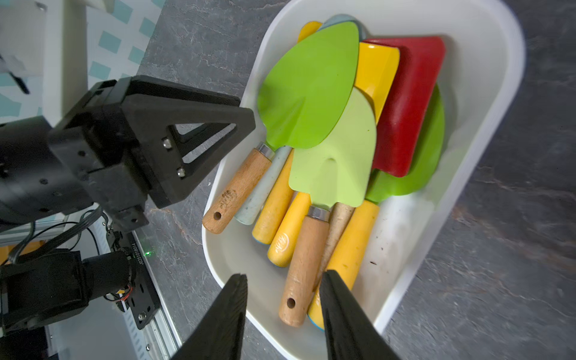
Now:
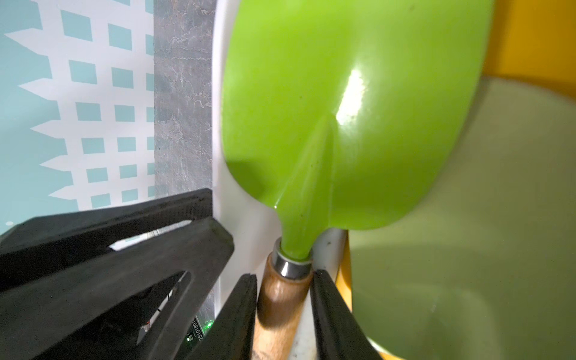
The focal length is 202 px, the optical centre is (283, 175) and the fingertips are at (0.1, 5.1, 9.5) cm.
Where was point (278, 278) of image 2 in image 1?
[259, 154]
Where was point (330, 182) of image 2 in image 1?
[295, 124]
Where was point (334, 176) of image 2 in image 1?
[298, 122]
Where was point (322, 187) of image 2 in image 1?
[291, 123]
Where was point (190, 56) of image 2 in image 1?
[207, 25]
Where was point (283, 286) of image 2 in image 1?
[260, 158]
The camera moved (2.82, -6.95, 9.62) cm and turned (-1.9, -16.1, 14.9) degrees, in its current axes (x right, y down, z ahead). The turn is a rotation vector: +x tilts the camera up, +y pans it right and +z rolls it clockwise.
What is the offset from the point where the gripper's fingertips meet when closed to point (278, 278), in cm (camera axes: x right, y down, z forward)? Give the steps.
Match in image 1: (259, 154)
Lens distortion: small
Corrected for the turn = (259, 154) rotated by (1.9, 16.1, -14.9) degrees = (310, 147)
Parallax in y = 147 - 278 = -131 px
Pixels from centre = 147 - 175 = -28 px
Depth = (focal length * move down - pixels from centre * move ahead) / parallax = (202 * (-6.95) - (-28) * 9.62) / (-131) = (-1403.9 - (-269.36)) / (-131) = -1134.54 / (-131) = 8.7 cm
Right of the camera: about -0.2 cm
Down from the camera: about 4.1 cm
Offset = (right, down, depth) - fingertips = (-0.2, 4.1, 8.7) - (0.1, 5.1, 9.5) = (-0.3, -1.0, -0.8) cm
Would the fingertips close on that exact spot? maybe
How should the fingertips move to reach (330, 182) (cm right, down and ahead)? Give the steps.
Match in image 1: (295, 124)
Lens distortion: small, but non-square pixels can throw off triangulation
Depth: about 7.7 cm
Right of the camera = (x - centre x) * depth / focal length = (330 - 283) * 7.7 / 202 = 1.8 cm
Down from the camera = (y - centre y) * depth / focal length = (182 - 175) * 7.7 / 202 = 0.3 cm
Offset = (right, down, depth) - fingertips = (1.8, 0.3, 7.7) - (0.1, 5.1, 9.5) = (1.7, -4.8, -1.8) cm
Would the fingertips close on that exact spot? no
